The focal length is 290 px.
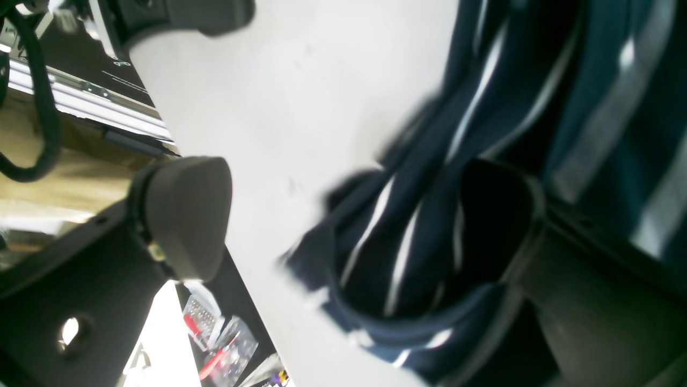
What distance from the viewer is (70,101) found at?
677 millimetres

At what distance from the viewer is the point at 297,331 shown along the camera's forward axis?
21.2 cm

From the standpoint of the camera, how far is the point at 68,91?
26.27 inches

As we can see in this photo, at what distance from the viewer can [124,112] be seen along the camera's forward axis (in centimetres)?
73.4

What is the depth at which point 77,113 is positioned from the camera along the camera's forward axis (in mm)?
694
